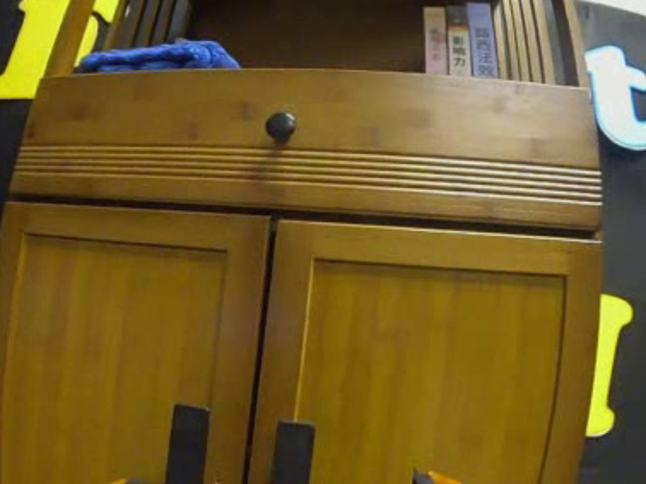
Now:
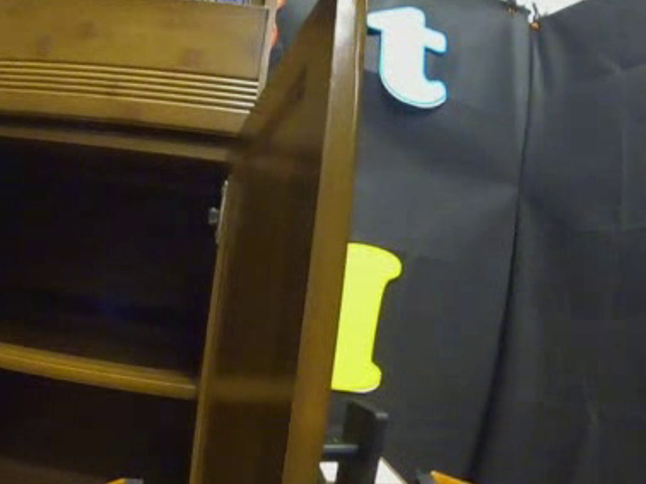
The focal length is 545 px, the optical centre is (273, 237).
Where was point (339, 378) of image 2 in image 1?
[588, 426]
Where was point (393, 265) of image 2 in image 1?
[626, 311]
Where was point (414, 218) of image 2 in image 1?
[640, 262]
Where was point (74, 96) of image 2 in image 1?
[426, 193]
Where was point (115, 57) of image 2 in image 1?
[458, 148]
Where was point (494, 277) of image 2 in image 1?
out of view
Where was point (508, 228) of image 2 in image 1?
out of view
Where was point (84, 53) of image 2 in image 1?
[424, 144]
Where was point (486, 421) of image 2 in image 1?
out of view
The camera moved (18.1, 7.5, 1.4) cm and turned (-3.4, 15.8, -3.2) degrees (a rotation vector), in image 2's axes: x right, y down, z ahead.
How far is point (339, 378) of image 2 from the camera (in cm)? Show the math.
In image 1: (588, 426)
Lens distortion: too large to triangulate
Depth by eye ≈ 104.6 cm
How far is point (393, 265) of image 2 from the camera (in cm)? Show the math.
In image 1: (626, 311)
Lens distortion: too large to triangulate
Depth by eye ≈ 107.7 cm
